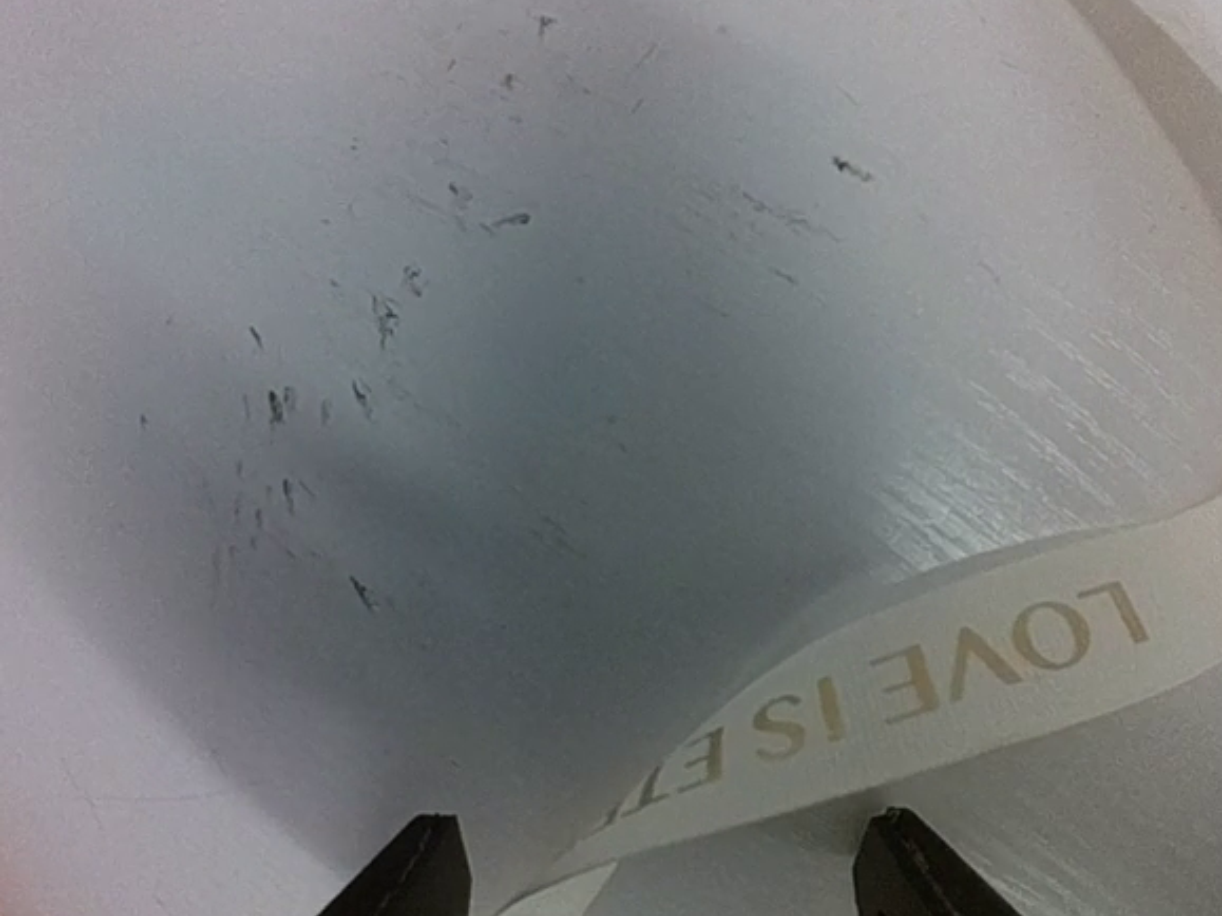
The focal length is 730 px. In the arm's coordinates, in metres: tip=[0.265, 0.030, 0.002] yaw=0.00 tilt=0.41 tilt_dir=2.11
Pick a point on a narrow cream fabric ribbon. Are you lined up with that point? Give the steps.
Narrow cream fabric ribbon: pixel (1058, 638)
Spot straight below the gripper: (686, 822)
Offset right in the picture ≈ 0.051 m
Offset up in the picture ≈ 0.031 m
Picture right, in the arm's axes = (cos(yaw), sin(yaw)) = (cos(0.00), sin(0.00)) = (1.000, 0.000)
Picture up, in the arm's axes = (-sin(yaw), cos(yaw)) = (0.000, 1.000)
Move = offset right × picture right + offset up × picture up = 0.051 × (1.000, 0.000) + 0.031 × (0.000, 1.000) = (0.051, 0.031) m
Goal = tip + move = (0.265, 0.030) + (0.051, 0.031) = (0.316, 0.061) m
Distance to move = √(0.051² + 0.031²) = 0.060 m
Lined up (within 0.02 m)? 0.060 ≥ 0.02, so no
